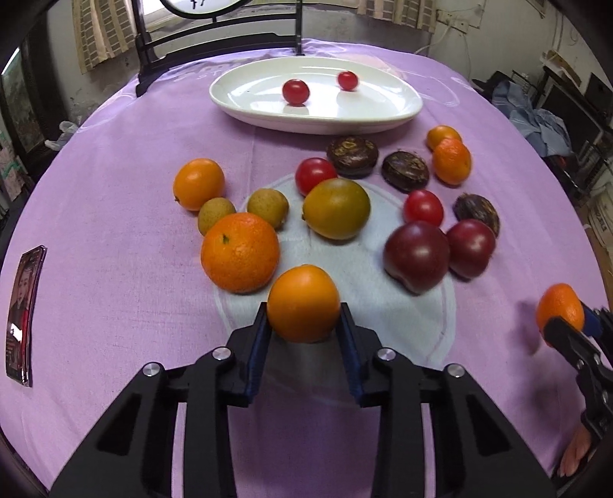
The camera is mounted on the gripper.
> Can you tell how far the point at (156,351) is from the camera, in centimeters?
It's about 11.3 cm away.
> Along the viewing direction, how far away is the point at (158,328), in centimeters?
12.0 cm.
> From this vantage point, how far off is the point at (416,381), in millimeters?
61 mm, roughly.
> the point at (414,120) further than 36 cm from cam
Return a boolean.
false
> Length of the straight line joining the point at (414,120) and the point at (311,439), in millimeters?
Looks like 331 mm.
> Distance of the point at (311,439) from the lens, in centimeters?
9.3 cm.
